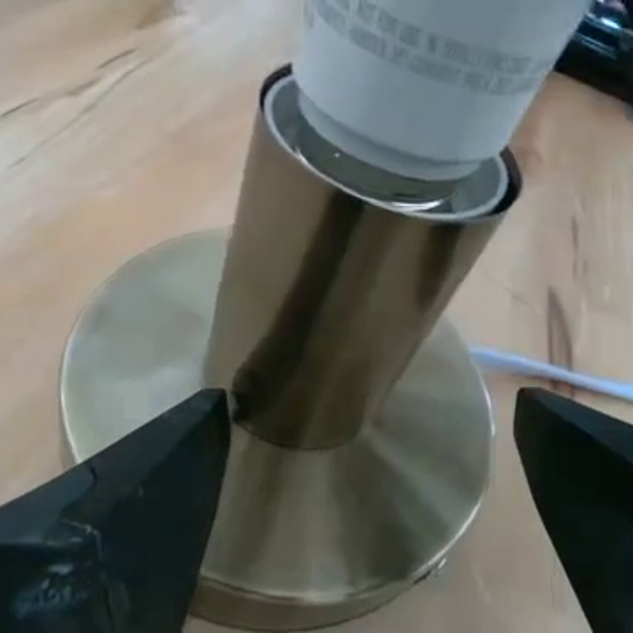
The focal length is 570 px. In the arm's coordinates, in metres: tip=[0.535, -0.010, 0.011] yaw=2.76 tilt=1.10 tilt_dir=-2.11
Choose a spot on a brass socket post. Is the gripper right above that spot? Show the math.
Brass socket post: pixel (349, 299)
Going straight down, the gripper lands at: (339, 469)
Gap right in the picture: about -0.013 m
Gap up in the picture: about 0.006 m
Picture right, in the arm's axes = (cos(yaw), sin(yaw)) = (cos(2.76), sin(2.76)) = (-0.928, 0.372)
Picture up, in the arm's axes = (-sin(yaw), cos(yaw)) = (-0.372, -0.928)
Move = gap right * picture right + gap up * picture up = -0.013 * (-0.928, 0.372) + 0.006 * (-0.372, -0.928) = (0.010, -0.010) m
Target = tip + move = (0.535, -0.010) + (0.010, -0.010) = (0.545, -0.020) m
Length of the move = sqrt(0.010^2 + (-0.010)^2) = 0.014 m
Lined up (within 0.02 m)? 0.014 < 0.02, so yes
